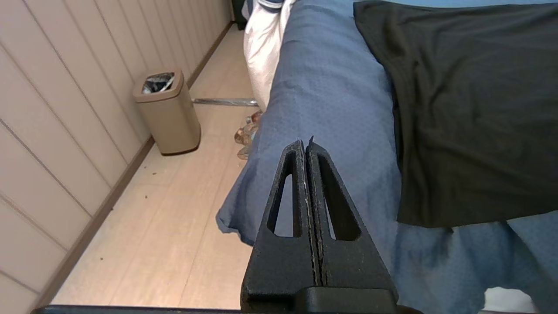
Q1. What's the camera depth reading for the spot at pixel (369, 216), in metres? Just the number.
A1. 0.316

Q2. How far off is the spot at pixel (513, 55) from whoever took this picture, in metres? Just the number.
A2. 0.371

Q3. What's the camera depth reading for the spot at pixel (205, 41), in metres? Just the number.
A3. 1.804

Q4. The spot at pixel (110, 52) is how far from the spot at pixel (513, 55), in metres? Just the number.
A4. 1.185

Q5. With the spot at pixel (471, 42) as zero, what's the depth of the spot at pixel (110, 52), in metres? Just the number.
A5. 0.652

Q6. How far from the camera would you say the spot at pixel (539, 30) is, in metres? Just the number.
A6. 0.414

